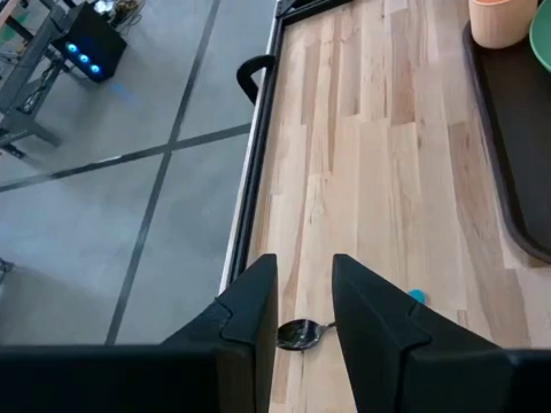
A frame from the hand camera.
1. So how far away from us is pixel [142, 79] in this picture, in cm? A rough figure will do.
The distance from the camera to pixel [142, 79] is 308 cm.
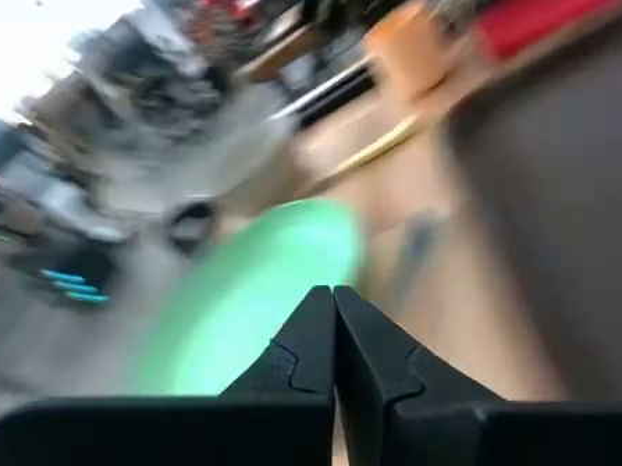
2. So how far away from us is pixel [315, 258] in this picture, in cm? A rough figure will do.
The distance from the camera to pixel [315, 258] is 43 cm.
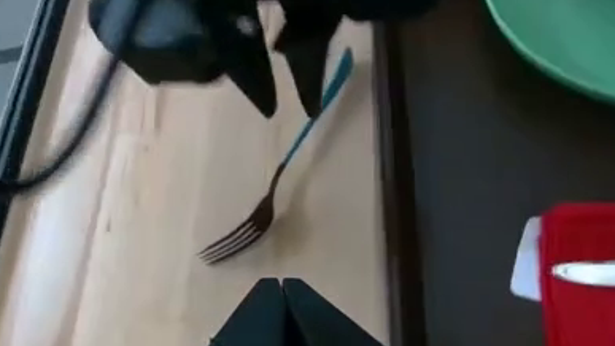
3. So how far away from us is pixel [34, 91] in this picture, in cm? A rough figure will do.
The distance from the camera to pixel [34, 91] is 49 cm.
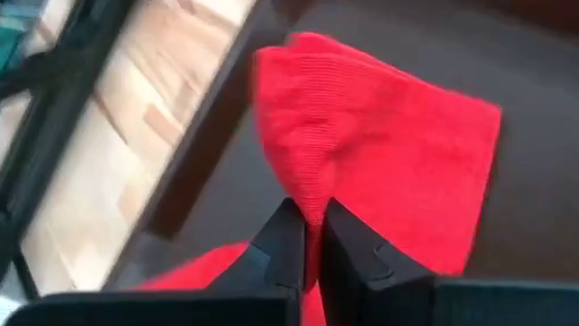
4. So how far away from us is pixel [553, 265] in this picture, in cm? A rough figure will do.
The distance from the camera to pixel [553, 265] is 15 cm.
